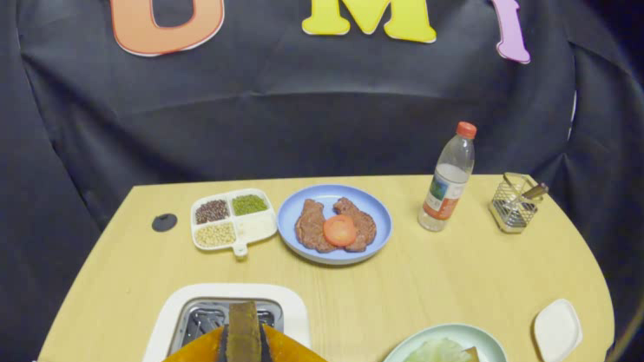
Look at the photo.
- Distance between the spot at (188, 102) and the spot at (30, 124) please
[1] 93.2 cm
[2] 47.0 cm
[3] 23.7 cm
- 2
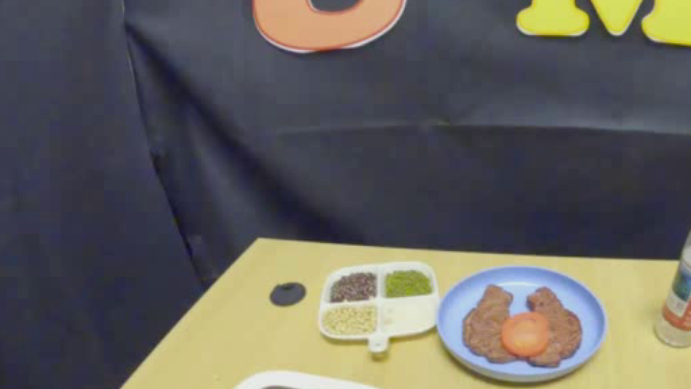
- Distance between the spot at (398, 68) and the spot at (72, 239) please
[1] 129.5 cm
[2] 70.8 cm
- 2
